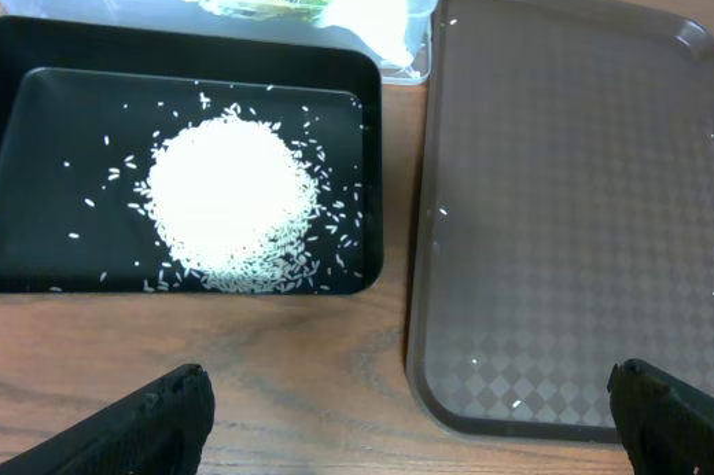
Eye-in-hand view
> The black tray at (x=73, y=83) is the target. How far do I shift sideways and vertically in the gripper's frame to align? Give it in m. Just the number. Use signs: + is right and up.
-0.249, 0.025
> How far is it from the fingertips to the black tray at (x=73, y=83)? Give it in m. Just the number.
0.368
